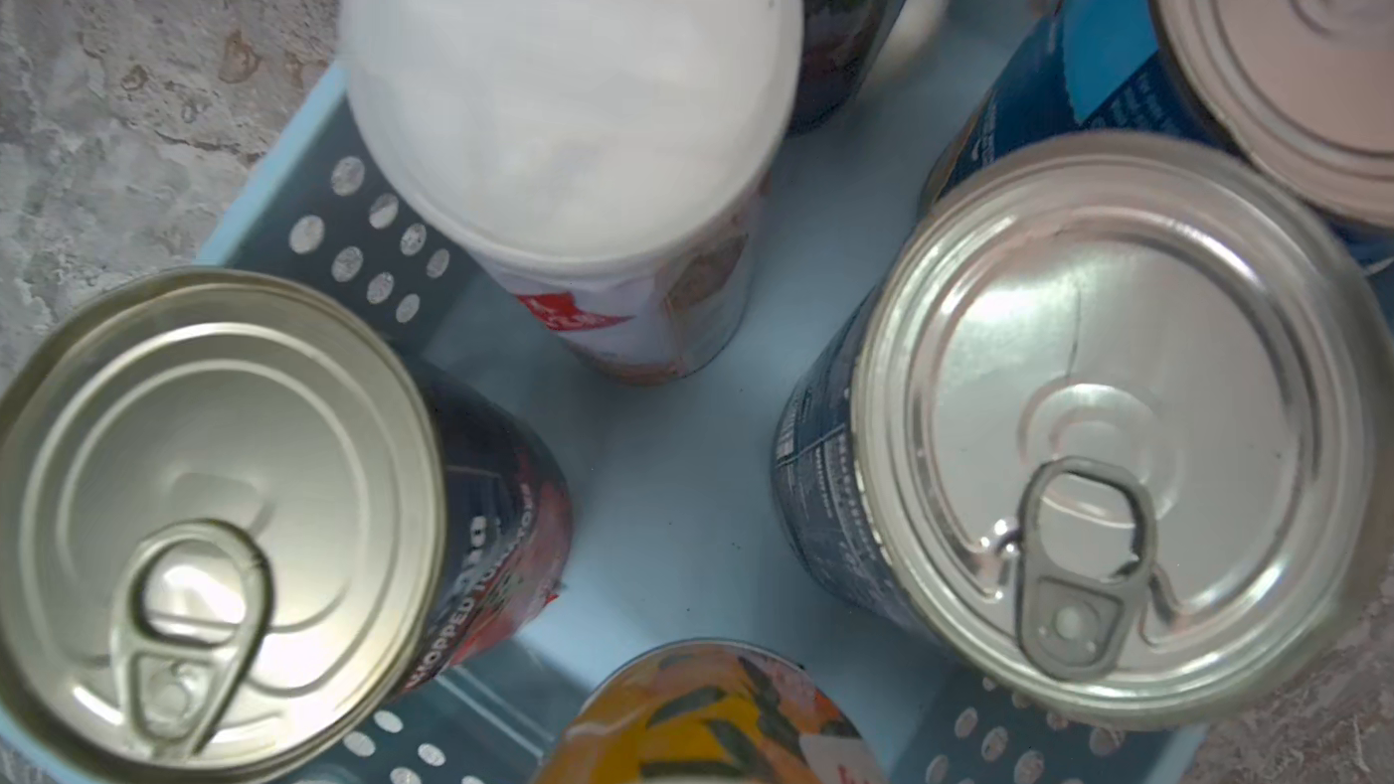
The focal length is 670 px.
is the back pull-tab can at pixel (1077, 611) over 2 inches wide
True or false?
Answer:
False.
